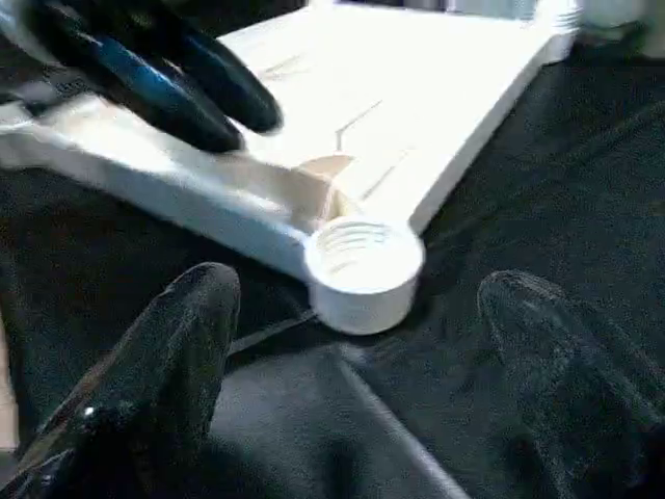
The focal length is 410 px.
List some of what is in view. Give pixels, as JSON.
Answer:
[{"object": "threaded socket", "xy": [364, 255]}]

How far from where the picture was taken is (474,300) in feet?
0.749

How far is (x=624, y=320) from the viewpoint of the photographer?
8.69 inches
